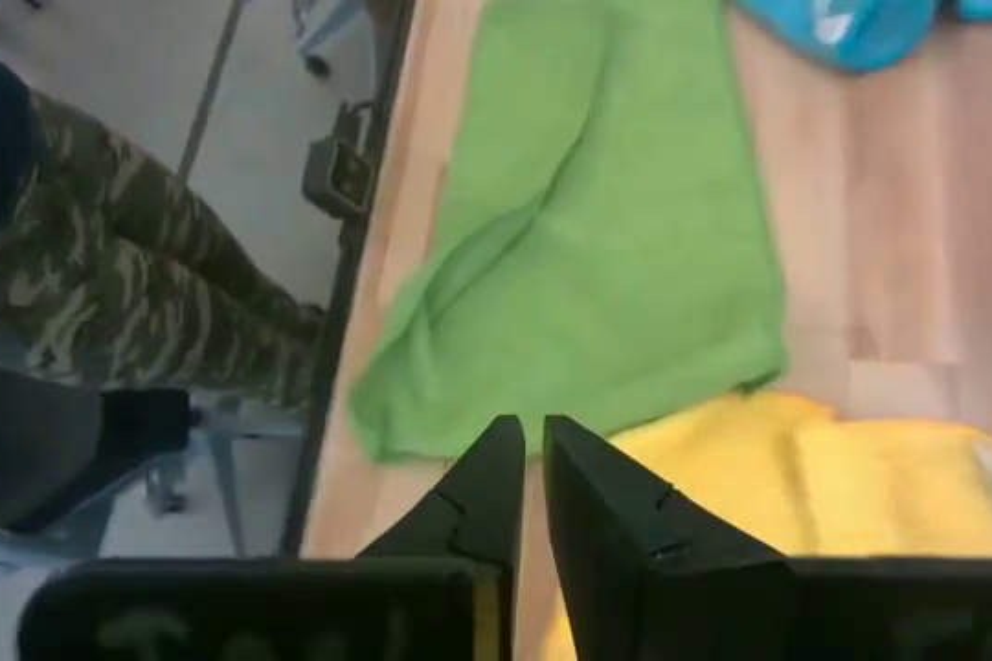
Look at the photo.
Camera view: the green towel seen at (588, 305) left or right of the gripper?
Right
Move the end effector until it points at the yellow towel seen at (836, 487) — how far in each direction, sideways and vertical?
6.3 inches right and 4.4 inches down
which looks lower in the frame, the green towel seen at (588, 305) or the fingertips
The fingertips
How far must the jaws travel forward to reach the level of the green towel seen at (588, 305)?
~10.0 inches
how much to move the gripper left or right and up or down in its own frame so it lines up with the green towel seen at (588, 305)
2.3 inches right and 2.2 inches down
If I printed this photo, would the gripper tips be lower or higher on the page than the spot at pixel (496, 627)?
Higher
